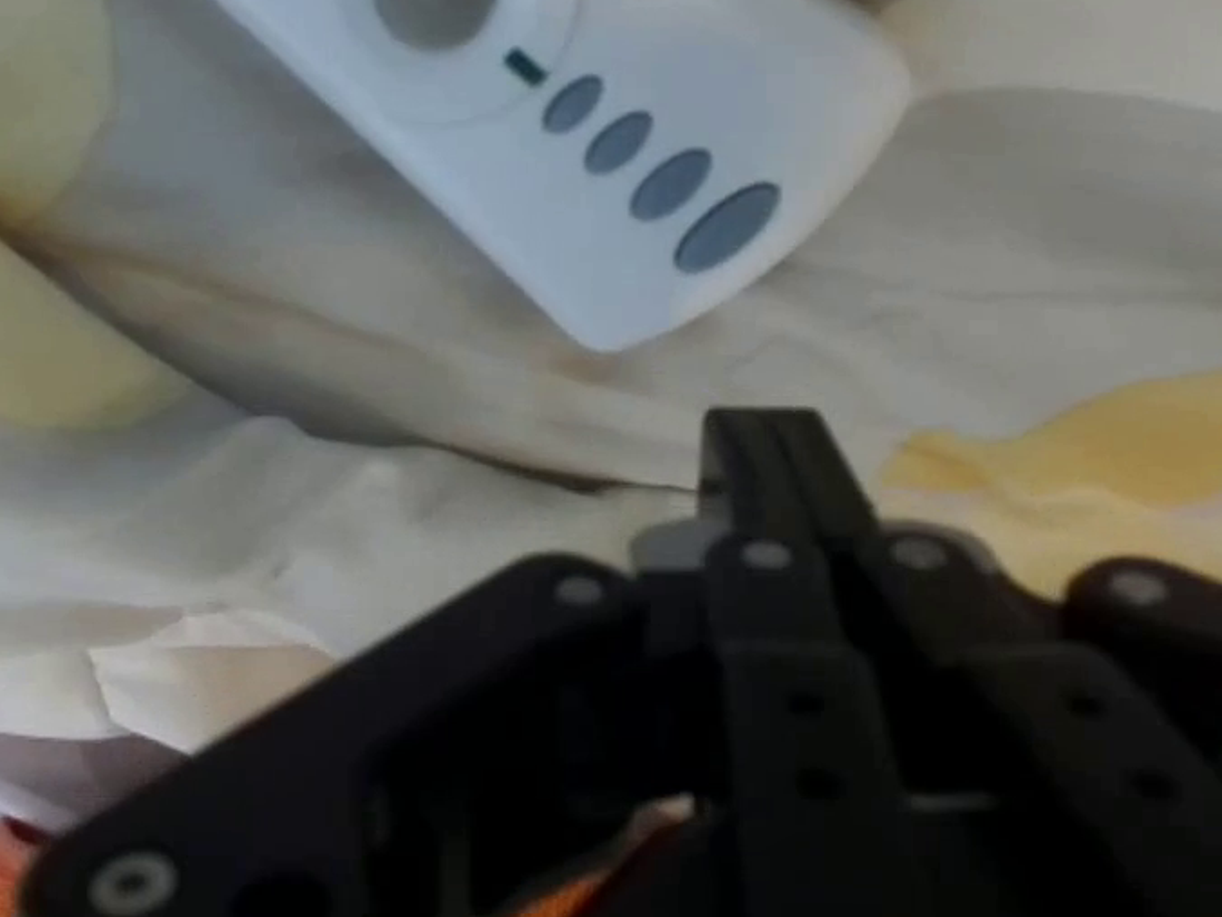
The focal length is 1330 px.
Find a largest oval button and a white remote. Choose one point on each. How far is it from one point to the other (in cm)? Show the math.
Largest oval button: at (743, 210), depth: about 17.9 cm
White remote: at (599, 71), depth: about 16.5 cm
Offset across the image: about 2.6 cm
Depth offset = 17.9 - 16.5 = 1.4 cm
Distance = sqrt(offset across the image^2 + depth offset^2) = sqrt(2.6^2 + 1.4^2) = 3.0 cm
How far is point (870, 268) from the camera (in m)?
0.198
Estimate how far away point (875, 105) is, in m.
0.173
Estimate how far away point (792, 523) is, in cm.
13.6
